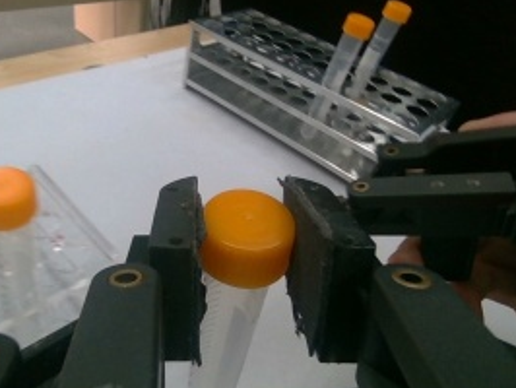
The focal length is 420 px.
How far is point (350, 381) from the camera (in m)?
0.239
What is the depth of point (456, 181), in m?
0.136
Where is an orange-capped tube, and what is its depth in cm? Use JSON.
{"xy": [251, 224], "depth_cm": 10.0}
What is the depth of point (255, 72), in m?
0.419
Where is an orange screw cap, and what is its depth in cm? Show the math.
Position in the image: (2, 187)
Opposite edges: (2, 167), (2, 229)
Size in the image = 229 − 167 = 62 px
Physical size ≈ 2.1 cm
Distance = focal length × physical size ÷ size in the image = 420 × 2.1 ÷ 62 = 14.2 cm
